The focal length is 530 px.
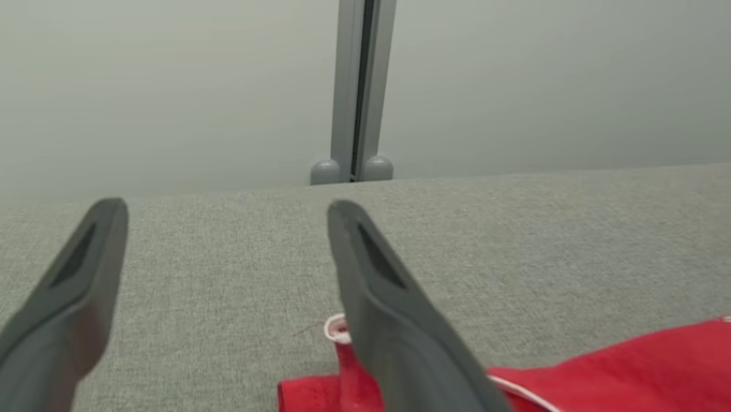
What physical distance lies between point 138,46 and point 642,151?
0.699 metres

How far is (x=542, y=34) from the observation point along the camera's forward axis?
68.9 centimetres

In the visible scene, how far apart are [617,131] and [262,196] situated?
0.579m

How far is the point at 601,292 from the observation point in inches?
12.58

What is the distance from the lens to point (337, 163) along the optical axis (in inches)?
28.44

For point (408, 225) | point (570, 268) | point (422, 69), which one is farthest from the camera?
point (422, 69)

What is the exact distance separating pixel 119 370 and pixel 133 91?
0.450m

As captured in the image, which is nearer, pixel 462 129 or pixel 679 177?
pixel 679 177

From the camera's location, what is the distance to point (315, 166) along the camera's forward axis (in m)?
0.715

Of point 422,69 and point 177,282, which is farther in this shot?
point 422,69

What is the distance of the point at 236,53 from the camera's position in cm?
60.3

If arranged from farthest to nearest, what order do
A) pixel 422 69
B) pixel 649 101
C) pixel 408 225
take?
pixel 649 101, pixel 422 69, pixel 408 225

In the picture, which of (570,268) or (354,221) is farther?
(570,268)

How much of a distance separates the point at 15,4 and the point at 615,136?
789 mm

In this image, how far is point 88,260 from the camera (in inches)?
3.03

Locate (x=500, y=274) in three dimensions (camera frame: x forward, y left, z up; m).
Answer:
(0.327, -0.074, -0.038)

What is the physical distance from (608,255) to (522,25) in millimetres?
410

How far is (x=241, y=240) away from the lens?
1.128 ft

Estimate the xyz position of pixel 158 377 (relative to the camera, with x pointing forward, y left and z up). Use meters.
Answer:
(0.239, 0.097, -0.082)

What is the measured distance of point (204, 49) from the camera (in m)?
0.590

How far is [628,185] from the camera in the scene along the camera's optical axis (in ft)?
1.476

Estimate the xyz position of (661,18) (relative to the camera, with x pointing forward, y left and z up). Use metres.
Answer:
(0.714, -0.356, 0.231)

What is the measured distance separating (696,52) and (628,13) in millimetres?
120
